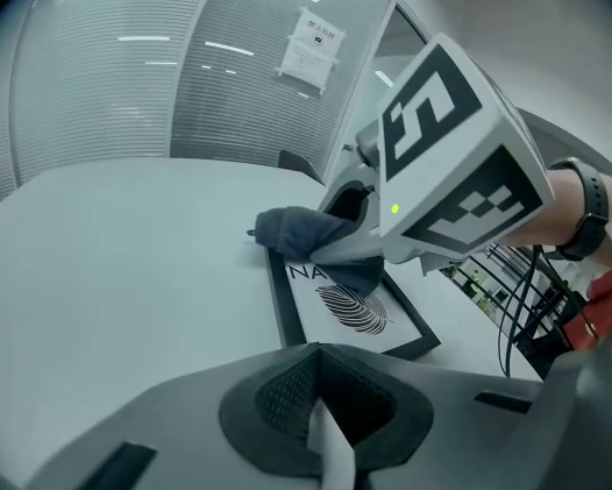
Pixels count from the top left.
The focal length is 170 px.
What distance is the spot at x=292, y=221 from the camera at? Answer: 0.165 metres
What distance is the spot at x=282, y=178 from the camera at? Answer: 0.538 metres
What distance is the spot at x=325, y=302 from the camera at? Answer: 0.157 metres
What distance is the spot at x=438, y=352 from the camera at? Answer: 0.138 metres
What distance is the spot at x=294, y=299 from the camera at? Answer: 0.149 metres
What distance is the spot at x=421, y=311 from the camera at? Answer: 0.188 metres
